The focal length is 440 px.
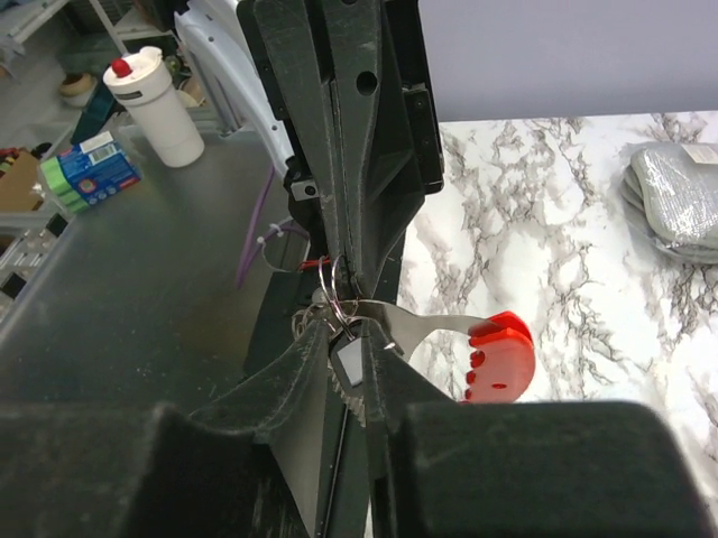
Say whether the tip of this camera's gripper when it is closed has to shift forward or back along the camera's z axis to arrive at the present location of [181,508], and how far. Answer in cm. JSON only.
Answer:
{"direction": "back", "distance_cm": 11.1}

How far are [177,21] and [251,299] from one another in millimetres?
312

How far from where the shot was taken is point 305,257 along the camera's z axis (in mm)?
574

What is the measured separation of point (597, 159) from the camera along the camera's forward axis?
1.942 ft

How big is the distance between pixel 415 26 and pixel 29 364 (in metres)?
0.61

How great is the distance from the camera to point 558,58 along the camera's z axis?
620 millimetres

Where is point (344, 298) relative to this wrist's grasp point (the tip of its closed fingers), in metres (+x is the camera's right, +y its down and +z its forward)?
(0.000, -0.010, 0.008)

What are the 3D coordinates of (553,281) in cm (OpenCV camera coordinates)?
(21.5, 1.2, 49.2)

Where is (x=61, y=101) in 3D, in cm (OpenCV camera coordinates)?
(-165.1, -93.3, 238.8)

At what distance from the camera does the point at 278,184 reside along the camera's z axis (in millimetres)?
668

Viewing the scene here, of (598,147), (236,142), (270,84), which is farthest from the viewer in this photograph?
(236,142)

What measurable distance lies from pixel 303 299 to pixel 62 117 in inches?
97.24

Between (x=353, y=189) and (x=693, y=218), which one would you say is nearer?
(x=353, y=189)

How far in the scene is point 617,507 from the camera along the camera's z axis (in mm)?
30

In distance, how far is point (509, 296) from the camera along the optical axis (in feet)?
1.61

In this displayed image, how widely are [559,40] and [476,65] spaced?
0.373 feet

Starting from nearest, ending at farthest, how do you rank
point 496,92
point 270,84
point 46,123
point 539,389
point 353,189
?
point 353,189
point 270,84
point 539,389
point 496,92
point 46,123

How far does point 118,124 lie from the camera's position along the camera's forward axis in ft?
2.85

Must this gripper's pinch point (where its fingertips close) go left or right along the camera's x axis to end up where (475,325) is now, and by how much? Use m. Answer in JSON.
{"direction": "right", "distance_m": 0.051}

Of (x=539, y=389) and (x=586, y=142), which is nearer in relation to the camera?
(x=539, y=389)

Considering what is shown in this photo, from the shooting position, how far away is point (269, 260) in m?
0.58

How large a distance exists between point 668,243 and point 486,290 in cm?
18.9

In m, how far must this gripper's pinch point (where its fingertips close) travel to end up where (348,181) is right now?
0.06

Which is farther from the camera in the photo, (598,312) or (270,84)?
(598,312)

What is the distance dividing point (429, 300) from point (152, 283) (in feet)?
1.22

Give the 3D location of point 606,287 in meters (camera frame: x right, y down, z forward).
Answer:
(0.267, 0.018, 0.477)

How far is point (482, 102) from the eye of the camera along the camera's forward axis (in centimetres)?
69.3
